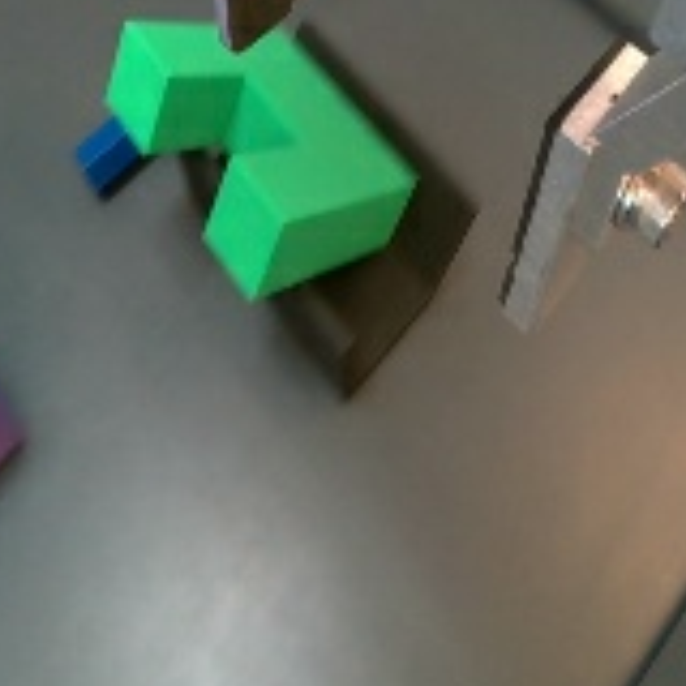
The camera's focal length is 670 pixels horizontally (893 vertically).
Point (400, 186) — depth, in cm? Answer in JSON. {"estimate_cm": 30.5}
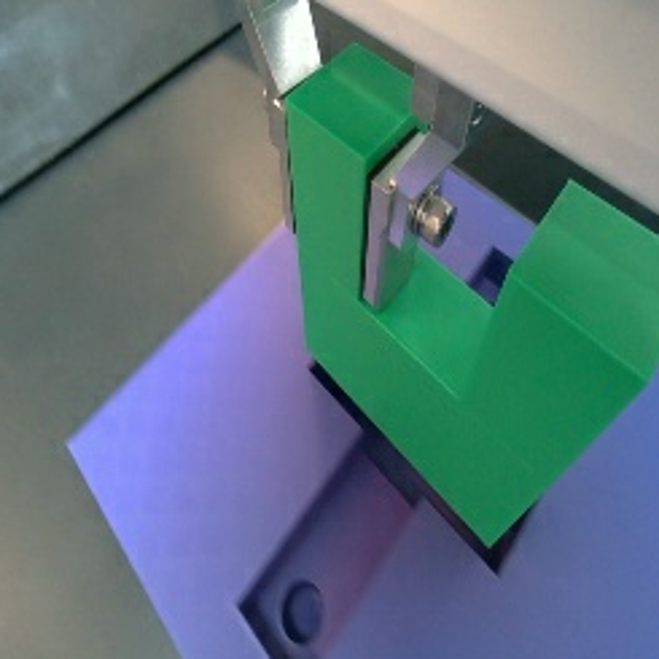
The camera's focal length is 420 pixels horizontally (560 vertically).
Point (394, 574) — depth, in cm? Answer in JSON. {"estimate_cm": 16.4}
